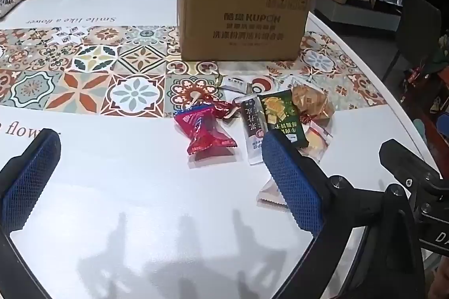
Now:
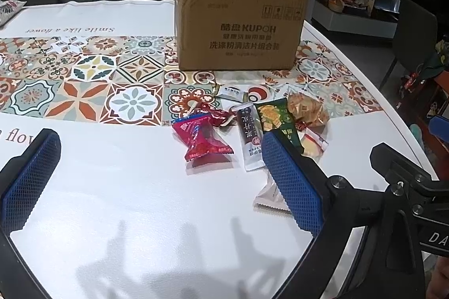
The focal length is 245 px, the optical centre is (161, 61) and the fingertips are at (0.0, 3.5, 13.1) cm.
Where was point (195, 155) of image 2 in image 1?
[198, 148]
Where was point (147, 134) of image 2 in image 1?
[149, 126]
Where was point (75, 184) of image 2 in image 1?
[75, 178]
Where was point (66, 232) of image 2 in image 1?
[67, 226]
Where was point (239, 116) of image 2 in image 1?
[243, 108]
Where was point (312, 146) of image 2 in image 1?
[317, 139]
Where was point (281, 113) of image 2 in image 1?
[286, 105]
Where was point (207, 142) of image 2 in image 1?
[209, 134]
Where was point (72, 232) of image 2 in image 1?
[72, 226]
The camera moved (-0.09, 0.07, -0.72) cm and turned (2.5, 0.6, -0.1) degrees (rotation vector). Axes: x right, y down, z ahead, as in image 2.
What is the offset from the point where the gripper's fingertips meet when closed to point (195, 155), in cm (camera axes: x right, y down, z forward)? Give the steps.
Same point in image 1: (198, 148)
Lens distortion: small
Corrected for the turn = (198, 148) rotated by (-2.5, -0.6, 0.1) degrees = (196, 160)
Disparity in y = 160 - 155 = 5 px, too small to triangulate
Depth: about 26.3 cm
Right of the camera: about 4.0 cm
Down from the camera: about 10.7 cm
Offset = (right, down, depth) - fingertips = (4.0, 10.7, 26.3) - (0.0, 3.5, 13.1) = (4.0, 7.2, 13.2) cm
Between the fingers? no
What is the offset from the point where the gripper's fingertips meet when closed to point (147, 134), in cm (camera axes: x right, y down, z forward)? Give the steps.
Same point in image 1: (149, 126)
Lens distortion: small
Corrected for the turn = (149, 126) rotated by (-2.5, -0.6, 0.1) degrees = (146, 138)
Disparity in y = 138 - 134 = 4 px, too small to triangulate
Depth: about 31.8 cm
Right of the camera: about -1.8 cm
Down from the camera: about 9.8 cm
Offset = (right, down, depth) - fingertips = (-1.8, 9.8, 31.8) - (0.0, 3.5, 13.1) = (-1.8, 6.3, 18.7) cm
Between the fingers? no
